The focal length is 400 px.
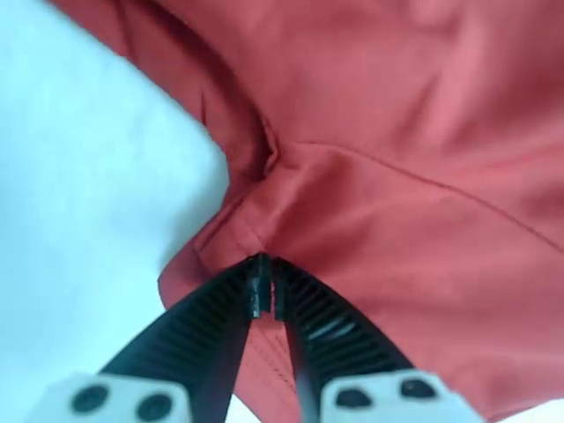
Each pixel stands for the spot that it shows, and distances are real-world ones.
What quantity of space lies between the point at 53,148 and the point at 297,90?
0.07 meters

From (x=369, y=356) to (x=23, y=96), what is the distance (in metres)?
0.11

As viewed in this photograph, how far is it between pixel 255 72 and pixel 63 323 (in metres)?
0.10

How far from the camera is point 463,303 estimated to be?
0.443ft

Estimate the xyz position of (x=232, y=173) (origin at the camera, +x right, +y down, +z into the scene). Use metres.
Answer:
(-0.017, -0.011, 0.117)

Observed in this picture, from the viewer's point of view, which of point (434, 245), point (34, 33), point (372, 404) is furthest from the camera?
point (434, 245)

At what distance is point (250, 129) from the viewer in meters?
0.12

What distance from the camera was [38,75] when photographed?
10.5cm

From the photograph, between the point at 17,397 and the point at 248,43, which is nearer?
the point at 248,43

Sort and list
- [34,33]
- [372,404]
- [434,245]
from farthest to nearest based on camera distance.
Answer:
[434,245] → [34,33] → [372,404]

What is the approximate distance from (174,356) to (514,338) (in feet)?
0.37

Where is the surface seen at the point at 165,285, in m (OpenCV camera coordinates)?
(-0.039, 0.023, 0.125)

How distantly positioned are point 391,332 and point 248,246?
0.06 metres

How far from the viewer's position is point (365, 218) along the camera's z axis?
0.13 meters

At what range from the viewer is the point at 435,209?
128 mm

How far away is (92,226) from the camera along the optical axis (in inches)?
4.66

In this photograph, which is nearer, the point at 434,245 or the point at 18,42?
the point at 18,42

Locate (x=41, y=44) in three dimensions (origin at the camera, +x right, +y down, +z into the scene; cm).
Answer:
(-6.4, -4.3, 10.3)

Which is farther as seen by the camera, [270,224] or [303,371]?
[270,224]

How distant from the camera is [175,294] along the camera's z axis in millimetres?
126

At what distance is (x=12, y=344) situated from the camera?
0.13 meters

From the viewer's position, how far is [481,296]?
0.442ft

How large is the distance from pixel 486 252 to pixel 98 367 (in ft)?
0.44
